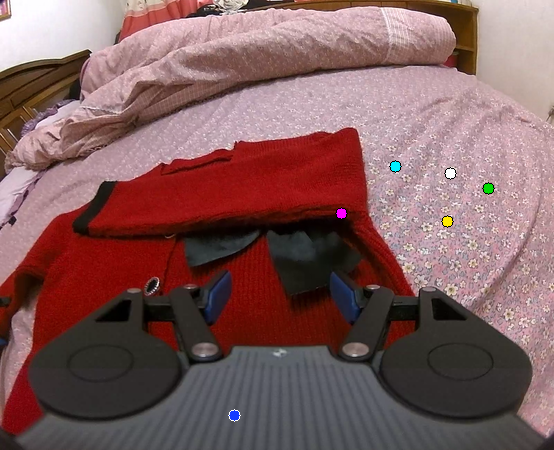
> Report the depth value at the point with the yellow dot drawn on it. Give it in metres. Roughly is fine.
0.21
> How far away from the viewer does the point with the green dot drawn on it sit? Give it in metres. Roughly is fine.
0.22
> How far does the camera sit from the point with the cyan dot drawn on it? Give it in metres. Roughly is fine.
0.28
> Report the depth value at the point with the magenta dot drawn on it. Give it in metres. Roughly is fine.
0.21
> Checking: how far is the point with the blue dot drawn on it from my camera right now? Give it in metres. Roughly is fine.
0.04
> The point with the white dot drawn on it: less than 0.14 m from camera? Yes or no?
No
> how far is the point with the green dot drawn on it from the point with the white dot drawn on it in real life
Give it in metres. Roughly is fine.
0.05
